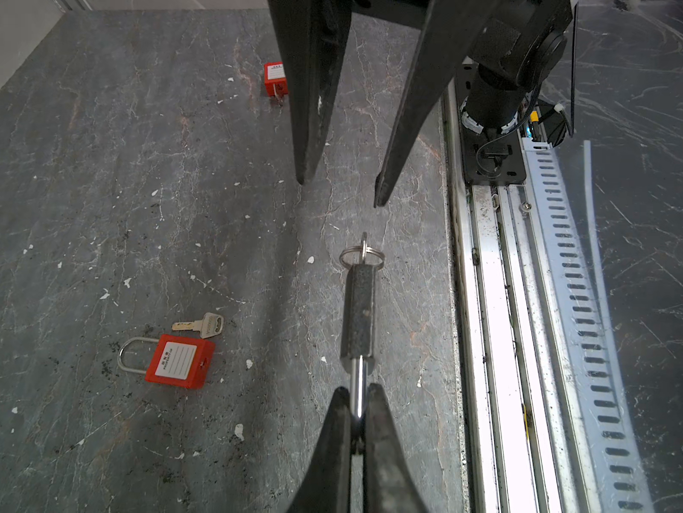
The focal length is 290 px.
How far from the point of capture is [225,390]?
11.03 inches

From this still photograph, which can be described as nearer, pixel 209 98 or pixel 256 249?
pixel 256 249

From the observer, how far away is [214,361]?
29.1 cm

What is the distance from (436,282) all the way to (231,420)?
0.747ft

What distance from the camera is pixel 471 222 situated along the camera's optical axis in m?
0.324

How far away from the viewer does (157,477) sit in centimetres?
26.0

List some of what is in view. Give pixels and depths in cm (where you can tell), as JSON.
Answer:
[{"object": "loose ring", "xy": [377, 254]}, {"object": "dark padlock", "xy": [357, 311], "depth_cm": 8.9}, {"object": "bench", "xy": [149, 222], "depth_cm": 36.1}]

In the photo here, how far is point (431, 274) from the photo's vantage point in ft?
0.986

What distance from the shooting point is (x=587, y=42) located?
40.7 cm

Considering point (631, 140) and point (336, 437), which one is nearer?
point (336, 437)

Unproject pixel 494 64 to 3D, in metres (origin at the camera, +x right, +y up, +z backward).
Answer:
(0.152, 0.177, -0.266)

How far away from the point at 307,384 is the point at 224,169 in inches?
10.64

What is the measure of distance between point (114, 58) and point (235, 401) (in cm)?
57.3

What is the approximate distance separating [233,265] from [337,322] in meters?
0.132

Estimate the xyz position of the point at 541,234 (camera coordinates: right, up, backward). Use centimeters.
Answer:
(22.0, 2.3, -30.1)

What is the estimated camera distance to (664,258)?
276 millimetres

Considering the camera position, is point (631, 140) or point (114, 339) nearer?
point (114, 339)

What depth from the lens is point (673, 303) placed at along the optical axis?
26.0 centimetres
